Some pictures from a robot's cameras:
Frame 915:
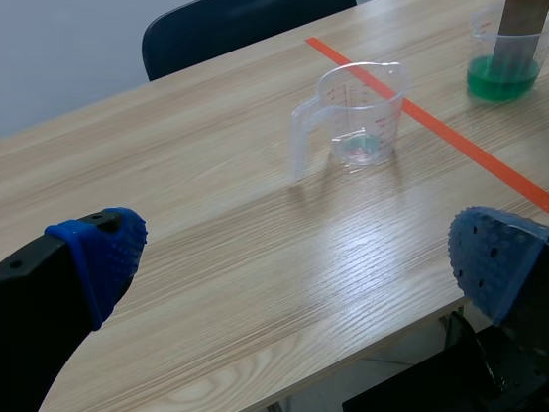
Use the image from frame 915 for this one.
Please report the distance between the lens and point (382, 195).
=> 404mm
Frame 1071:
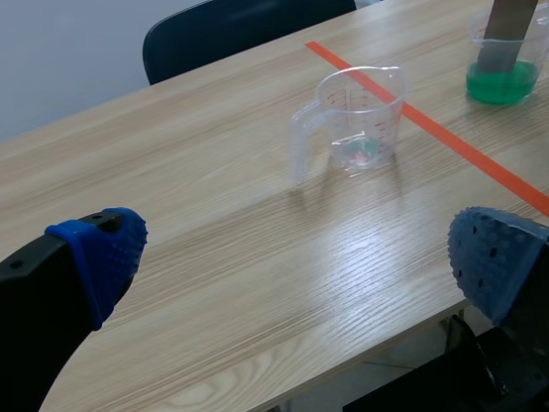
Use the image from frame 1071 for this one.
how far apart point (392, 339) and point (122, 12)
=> 1074mm
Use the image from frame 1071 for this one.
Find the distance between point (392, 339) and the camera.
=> 303mm
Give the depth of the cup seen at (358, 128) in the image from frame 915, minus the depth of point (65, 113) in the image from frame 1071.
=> -455mm
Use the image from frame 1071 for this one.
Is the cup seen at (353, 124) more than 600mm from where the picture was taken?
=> nope
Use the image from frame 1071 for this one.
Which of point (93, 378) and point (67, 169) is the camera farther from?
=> point (67, 169)
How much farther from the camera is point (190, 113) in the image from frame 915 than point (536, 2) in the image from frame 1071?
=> 171mm
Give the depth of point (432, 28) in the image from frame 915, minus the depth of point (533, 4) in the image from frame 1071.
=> 222mm
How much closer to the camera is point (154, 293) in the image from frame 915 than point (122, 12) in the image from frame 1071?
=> 659mm
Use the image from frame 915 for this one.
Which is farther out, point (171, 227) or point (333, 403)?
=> point (333, 403)
